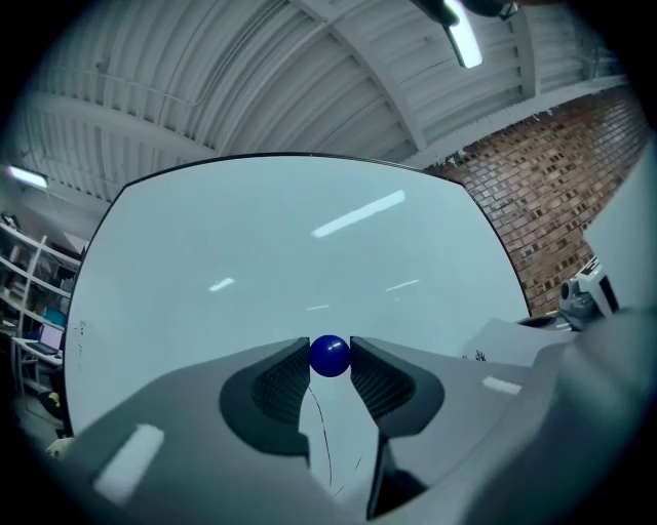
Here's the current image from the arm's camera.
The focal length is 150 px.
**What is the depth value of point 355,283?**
~20.5 cm

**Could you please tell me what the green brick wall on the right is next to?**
The brick wall is brown, beside the whiteboard.

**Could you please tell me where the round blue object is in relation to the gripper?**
It is between the tips of the gripper's two fingers.

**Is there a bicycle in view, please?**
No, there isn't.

